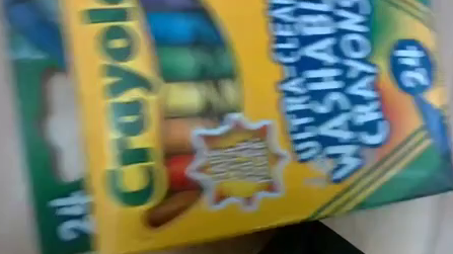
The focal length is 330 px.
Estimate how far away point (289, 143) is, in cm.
8.4
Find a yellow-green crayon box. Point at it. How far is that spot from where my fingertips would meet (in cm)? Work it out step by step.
Where the fingertips would meet: pixel (302, 233), depth ≈ 11.0 cm
Yellow-green crayon box: pixel (262, 98), depth ≈ 8.2 cm
Forward = object depth - fingertip depth = 8.2 - 11.0 = -2.8 cm
Right of the fingertips ≈ -1.2 cm
Down from the fingertips ≈ -3.8 cm
Straight-line distance = √(forward² + right² + down²) = √((-2.8)² + (-1.2)² + (-3.8)²) = 4.9 cm
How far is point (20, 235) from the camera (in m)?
0.088
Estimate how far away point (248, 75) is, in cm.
8.1
